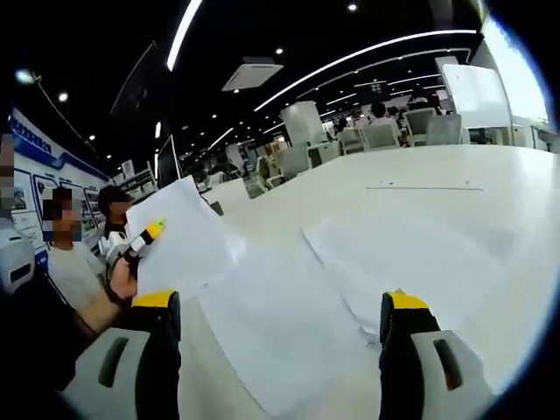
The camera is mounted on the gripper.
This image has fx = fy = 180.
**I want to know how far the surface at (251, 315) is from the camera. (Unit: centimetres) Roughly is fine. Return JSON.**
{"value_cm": 18}

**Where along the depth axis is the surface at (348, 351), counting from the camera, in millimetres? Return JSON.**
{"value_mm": 105}

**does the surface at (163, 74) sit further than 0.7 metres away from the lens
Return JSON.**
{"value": true}

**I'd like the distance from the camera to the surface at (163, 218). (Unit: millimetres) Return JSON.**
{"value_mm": 350}

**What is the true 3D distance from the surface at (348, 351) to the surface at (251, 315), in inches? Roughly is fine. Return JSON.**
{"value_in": 4}

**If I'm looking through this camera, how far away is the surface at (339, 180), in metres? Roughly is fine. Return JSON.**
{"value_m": 0.56}

